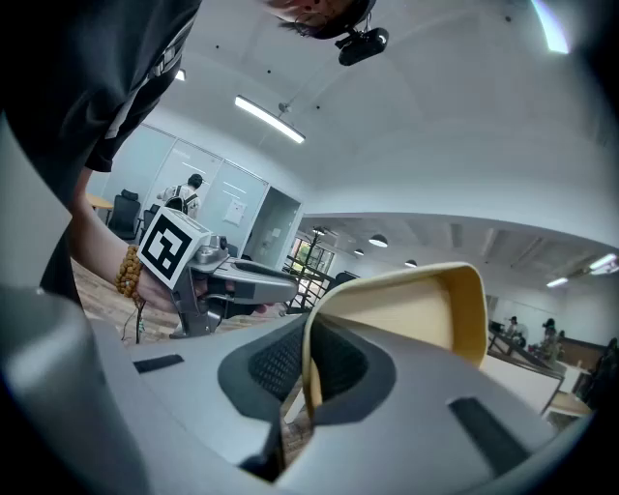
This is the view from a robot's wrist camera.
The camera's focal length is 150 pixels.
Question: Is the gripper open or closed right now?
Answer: The gripper is closed on the rim of a yellowish tray-like object.

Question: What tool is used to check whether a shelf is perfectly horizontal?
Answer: A spirit level

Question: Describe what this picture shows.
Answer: A gripper holds a pale yellow, tray-like object in a bright office, with a person in dark clothing close by and other people in the background.

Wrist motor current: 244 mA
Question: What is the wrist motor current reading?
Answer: The wrist motor current is 244 mA.

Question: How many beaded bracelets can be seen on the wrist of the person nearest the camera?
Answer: Just one

Question: Estimate the camera's range to the tan food container at column 415, row 309. I need it in centimeters. Reply in plain English.
Answer: Around 12 cm.

